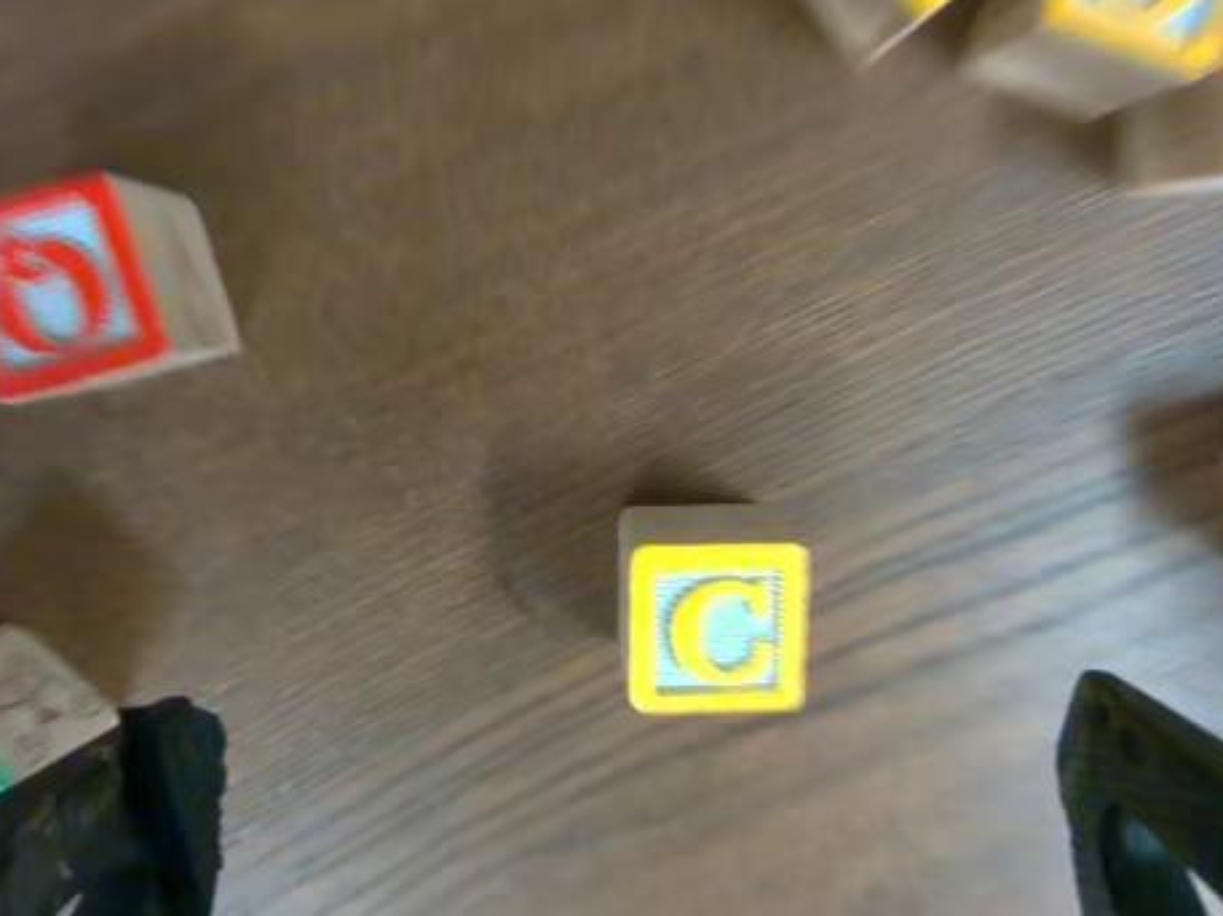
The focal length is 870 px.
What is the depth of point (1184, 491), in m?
0.181
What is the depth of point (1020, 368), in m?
0.175
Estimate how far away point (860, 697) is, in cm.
18.4
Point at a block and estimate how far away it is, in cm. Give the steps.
Pixel: (81, 274)
Edges: (53, 185), (112, 382)
Span in the image = sqrt((112 - 53)**2 + (382 - 185)**2) = 206 px
Physical span ~ 3.1 cm
Distance = focal length * physical span / span in the image = 870 * 3.1 / 206 = 13.1 cm
